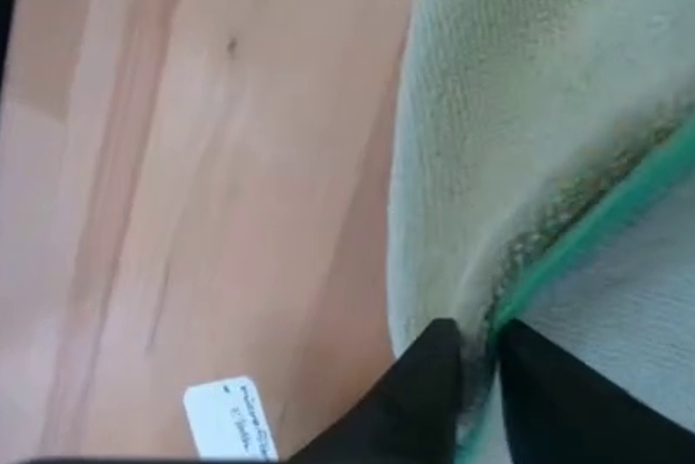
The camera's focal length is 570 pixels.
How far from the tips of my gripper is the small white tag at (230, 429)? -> 144 millimeters
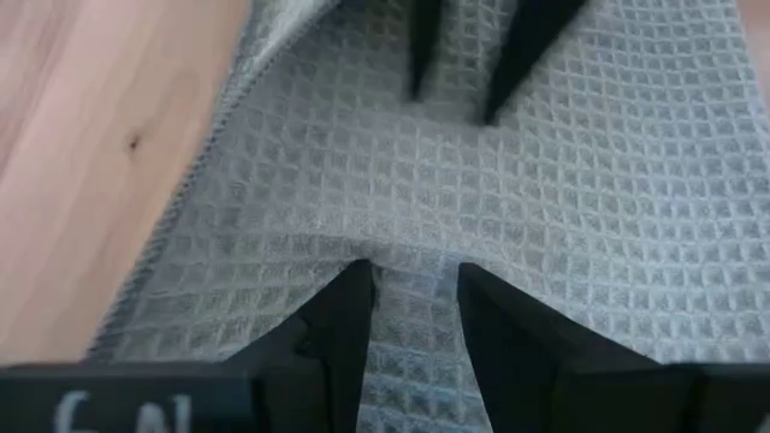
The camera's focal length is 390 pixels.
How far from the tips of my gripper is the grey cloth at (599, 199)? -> 63 millimeters
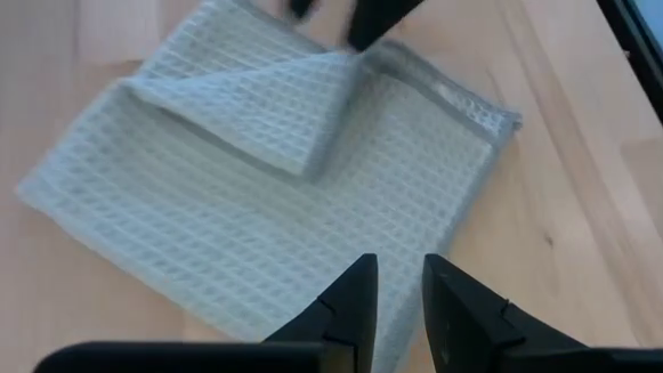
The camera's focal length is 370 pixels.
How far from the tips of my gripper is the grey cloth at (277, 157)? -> 123 millimeters
